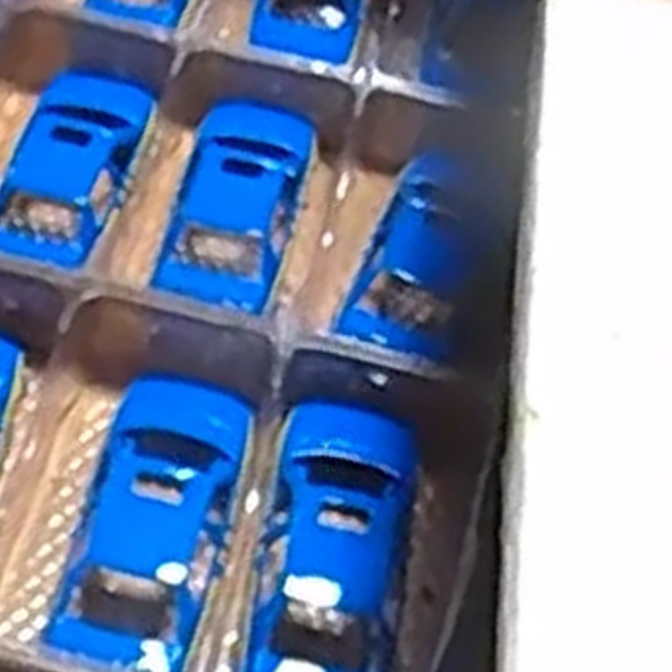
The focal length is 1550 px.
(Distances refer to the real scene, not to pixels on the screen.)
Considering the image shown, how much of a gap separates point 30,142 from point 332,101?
135 mm

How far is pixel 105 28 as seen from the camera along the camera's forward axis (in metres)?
0.671

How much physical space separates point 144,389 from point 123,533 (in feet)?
0.237

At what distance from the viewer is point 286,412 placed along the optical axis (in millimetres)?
567

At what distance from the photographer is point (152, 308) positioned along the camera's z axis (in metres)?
0.570

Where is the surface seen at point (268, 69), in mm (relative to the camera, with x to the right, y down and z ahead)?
(-29, -116, 670)

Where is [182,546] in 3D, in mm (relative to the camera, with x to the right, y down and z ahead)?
(-51, 70, 520)

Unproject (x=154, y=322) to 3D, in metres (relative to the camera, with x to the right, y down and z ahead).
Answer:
(-0.067, -0.005, 0.572)

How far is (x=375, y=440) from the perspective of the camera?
1.886 feet

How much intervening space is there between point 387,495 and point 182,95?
8.84 inches

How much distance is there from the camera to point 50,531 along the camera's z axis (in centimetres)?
55.2

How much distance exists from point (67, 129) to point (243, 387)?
0.141 m

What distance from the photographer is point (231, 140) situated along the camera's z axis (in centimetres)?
64.3

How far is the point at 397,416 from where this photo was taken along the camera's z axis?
22.55 inches

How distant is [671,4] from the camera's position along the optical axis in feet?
1.329

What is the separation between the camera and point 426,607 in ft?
1.838

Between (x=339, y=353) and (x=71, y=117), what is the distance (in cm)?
16.2

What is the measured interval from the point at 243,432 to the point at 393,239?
0.365ft
